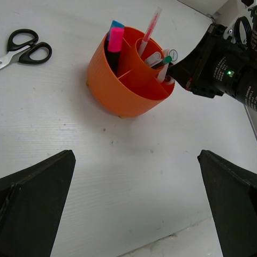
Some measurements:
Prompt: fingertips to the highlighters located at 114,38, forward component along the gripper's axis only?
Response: About 227 mm.

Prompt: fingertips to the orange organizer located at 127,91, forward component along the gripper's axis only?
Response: About 163 mm.

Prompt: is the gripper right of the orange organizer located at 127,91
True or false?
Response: True.

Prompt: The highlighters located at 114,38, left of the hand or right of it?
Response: Left.

